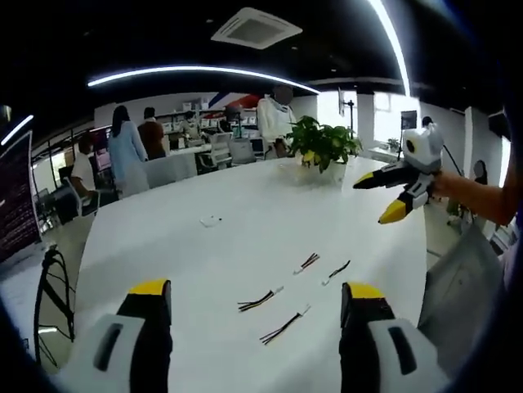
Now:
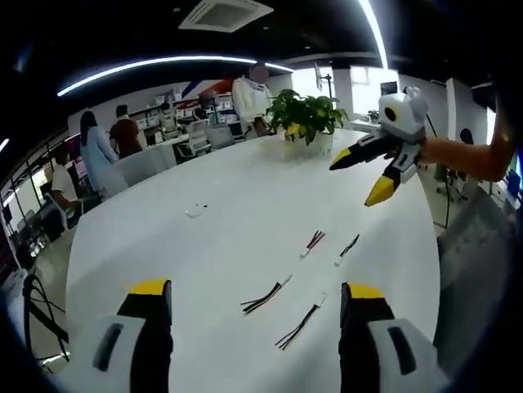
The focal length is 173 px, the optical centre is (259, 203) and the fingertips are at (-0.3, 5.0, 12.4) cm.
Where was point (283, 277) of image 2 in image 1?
[276, 286]
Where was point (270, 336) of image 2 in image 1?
[256, 332]
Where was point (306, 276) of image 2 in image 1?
[296, 289]
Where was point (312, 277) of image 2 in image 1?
[301, 290]
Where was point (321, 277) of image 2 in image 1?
[309, 292]
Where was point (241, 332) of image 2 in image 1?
[234, 326]
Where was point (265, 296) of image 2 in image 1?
[259, 300]
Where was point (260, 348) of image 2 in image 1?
[248, 342]
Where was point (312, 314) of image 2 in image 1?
[294, 321]
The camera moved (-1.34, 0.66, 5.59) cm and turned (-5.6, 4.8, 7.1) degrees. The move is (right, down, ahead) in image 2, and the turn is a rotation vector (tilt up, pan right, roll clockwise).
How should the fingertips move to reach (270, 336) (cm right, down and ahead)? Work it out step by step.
Match in image 1: (256, 332)
Lens distortion: significant, but it mostly cancels in the depth
Corrected for the turn = (256, 332) rotated by (5.6, -4.8, -7.1) degrees = (256, 308)
Disparity in y = 308 - 336 = -28 px
Pixels from centre = 308 - 203 = 105 px
Depth = (focal length * move down - pixels from centre * move ahead) / disparity = (173 * 0.66 - 105 * 5.59) / (-28) = (114.18 - 586.95) / (-28) = -472.77 / (-28) = 16.9 cm
Right of the camera ≈ 1.3 cm
Down from the camera ≈ 16.7 cm
Offset = (right, down, depth) - fingertips = (1.3, 16.7, 16.9) - (-0.3, 5.0, 12.4) = (1.6, 11.7, 4.5) cm
Would the fingertips close on that exact spot? no
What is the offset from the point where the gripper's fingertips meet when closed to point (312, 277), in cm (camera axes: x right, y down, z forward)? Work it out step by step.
Match in image 1: (301, 290)
Lens distortion: too large to triangulate
Depth ≈ 24.5 cm
Right of the camera ≈ 8.3 cm
Down from the camera ≈ 11.5 cm
Offset = (right, down, depth) - fingertips = (8.3, 11.5, 24.5) - (-0.3, 5.0, 12.4) = (8.6, 6.5, 12.1) cm
Would the fingertips close on that exact spot? no
